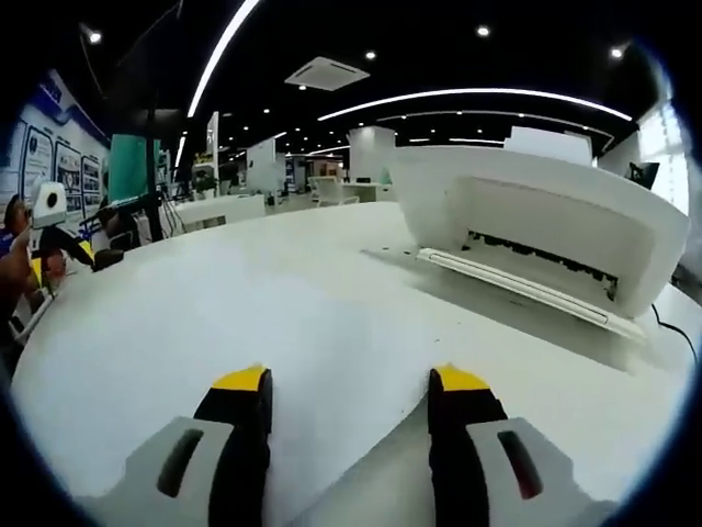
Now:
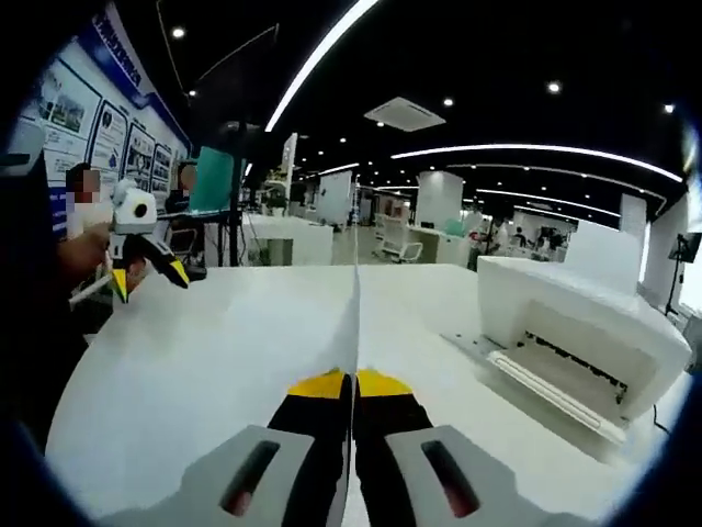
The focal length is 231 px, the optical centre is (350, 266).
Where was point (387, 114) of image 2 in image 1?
[309, 76]
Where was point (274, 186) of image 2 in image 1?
[202, 168]
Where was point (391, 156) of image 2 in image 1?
[317, 119]
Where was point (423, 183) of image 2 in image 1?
[354, 141]
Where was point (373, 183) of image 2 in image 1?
[304, 150]
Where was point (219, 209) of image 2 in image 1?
[139, 194]
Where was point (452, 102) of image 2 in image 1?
[375, 55]
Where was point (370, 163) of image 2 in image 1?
[297, 129]
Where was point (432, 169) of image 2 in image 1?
[362, 125]
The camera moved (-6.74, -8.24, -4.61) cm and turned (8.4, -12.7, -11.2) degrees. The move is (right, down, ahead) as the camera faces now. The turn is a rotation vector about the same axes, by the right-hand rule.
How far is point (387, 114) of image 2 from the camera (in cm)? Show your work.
Same point in image 1: (309, 76)
Lens distortion: too large to triangulate
Estimated depth ~ 283.3 cm
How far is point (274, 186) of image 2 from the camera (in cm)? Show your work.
Same point in image 1: (202, 168)
Lens distortion: too large to triangulate
Estimated depth ~ 319.1 cm
